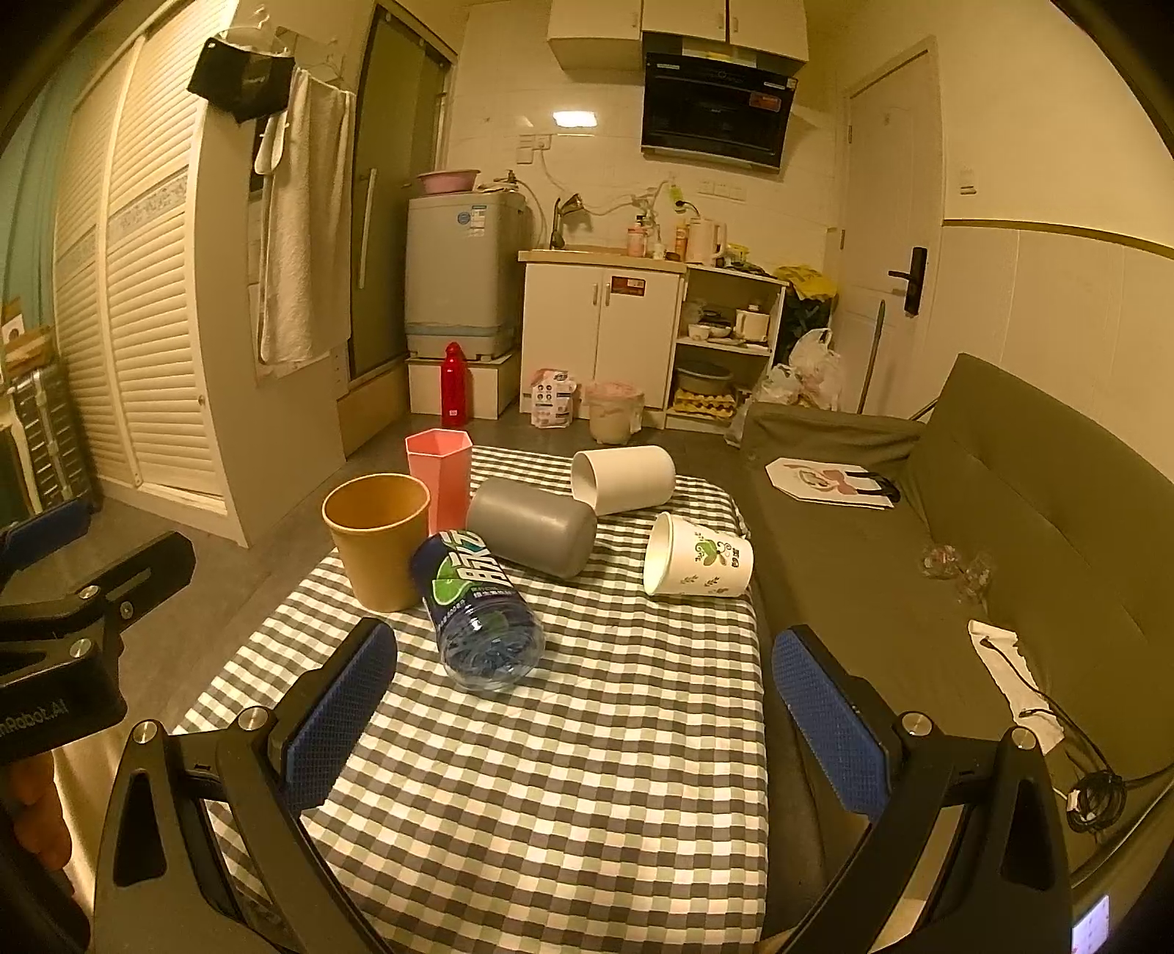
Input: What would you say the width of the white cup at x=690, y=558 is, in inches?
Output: 2.3 inches
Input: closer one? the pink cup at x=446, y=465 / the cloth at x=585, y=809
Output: The cloth
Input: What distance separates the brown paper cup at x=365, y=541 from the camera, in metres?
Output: 0.296 metres
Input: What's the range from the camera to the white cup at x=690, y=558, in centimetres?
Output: 35.3 centimetres
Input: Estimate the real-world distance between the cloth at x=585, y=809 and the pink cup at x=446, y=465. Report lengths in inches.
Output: 11.9 inches
